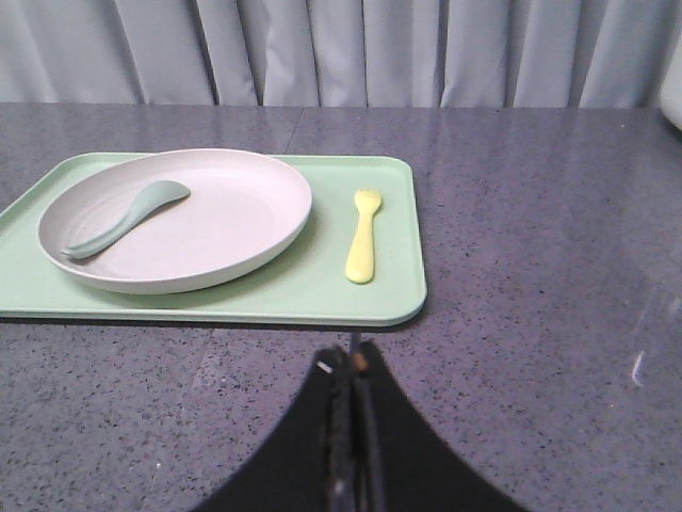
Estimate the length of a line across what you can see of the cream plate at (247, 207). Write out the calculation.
Actual span ≈ 21.7 cm
Edges: (42, 246), (311, 197)
Span in pixels = √((311 - 42)² + (246 - 197)²) = 273 px
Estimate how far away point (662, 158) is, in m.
0.586
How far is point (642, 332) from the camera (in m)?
0.356
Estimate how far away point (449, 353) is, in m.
0.344
